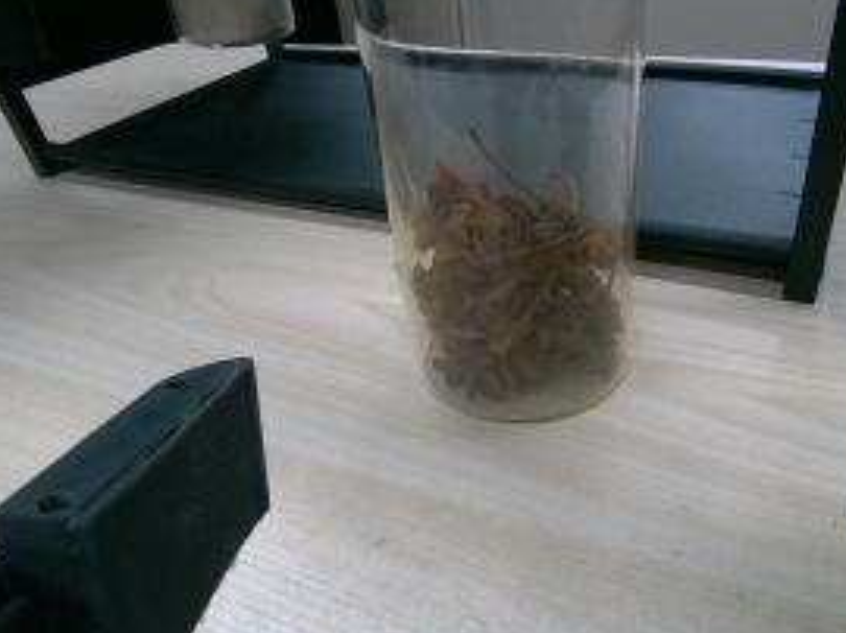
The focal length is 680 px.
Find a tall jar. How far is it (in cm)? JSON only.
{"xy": [499, 48], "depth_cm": 13.6}
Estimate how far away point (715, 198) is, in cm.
26.9
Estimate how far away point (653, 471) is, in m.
0.17
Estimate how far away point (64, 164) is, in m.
0.37
